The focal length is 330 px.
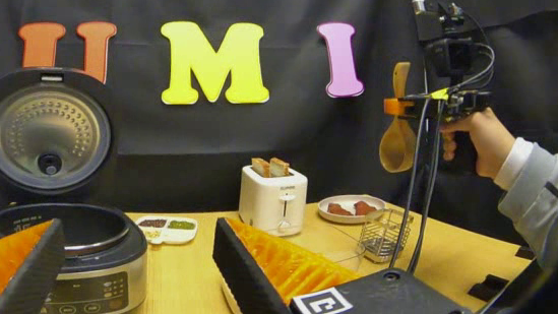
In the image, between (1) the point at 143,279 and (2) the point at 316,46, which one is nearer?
(1) the point at 143,279

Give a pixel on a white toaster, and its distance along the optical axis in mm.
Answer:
(273, 197), 727 mm

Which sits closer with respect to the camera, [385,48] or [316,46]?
[316,46]

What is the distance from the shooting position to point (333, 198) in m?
1.036

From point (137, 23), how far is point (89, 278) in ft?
2.910

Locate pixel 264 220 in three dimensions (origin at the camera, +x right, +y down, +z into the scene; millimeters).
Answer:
(-24, 163, 739)

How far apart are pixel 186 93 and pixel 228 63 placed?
0.179 meters

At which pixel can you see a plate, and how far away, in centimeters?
(351, 208), 96.3 centimeters

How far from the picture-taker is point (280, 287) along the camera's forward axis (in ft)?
0.359

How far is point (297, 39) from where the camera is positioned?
108.1cm

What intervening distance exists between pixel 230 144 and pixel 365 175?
1.853ft

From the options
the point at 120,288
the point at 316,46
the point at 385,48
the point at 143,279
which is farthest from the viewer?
the point at 385,48

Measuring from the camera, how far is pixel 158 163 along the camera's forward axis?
0.940 meters

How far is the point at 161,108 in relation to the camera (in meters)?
0.926

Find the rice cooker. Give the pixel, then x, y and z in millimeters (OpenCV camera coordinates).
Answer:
(87, 269), at (-187, 152, 292)

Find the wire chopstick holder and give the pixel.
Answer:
[384,234]

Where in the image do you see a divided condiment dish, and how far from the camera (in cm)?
[168,228], 75.3 cm

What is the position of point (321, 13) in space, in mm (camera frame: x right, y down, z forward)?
(195, -578, 1108)

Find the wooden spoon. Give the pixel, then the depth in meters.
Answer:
[397, 139], 0.555 meters

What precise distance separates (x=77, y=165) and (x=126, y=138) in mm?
480

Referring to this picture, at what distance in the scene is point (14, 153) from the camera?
372mm

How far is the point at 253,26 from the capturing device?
1018mm

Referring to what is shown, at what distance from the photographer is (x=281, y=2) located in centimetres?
105.0
